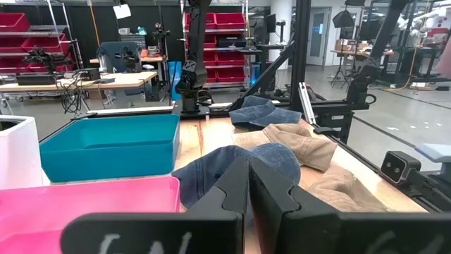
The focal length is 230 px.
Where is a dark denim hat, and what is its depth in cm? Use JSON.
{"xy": [258, 113], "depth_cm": 68.2}
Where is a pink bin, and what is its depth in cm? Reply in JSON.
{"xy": [38, 209], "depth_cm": 31.4}
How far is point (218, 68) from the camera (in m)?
3.736
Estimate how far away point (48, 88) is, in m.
1.735
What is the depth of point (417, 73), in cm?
402.9
